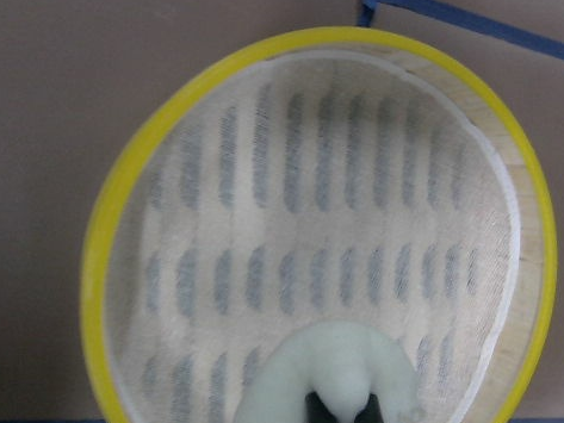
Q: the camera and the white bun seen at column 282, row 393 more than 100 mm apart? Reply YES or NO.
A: YES
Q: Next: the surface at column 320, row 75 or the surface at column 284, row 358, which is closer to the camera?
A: When the surface at column 320, row 75 and the surface at column 284, row 358 are compared by distance to the camera, the closer is the surface at column 284, row 358.
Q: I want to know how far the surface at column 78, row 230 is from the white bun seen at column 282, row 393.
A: The actual distance between the surface at column 78, row 230 and the white bun seen at column 282, row 393 is close to 130 mm.
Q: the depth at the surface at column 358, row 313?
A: The surface at column 358, row 313 lies at roughly 236 mm from the camera.
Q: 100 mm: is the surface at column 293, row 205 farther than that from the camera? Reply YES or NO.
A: YES
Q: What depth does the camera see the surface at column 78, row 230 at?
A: The camera is separated from the surface at column 78, row 230 by 254 mm.
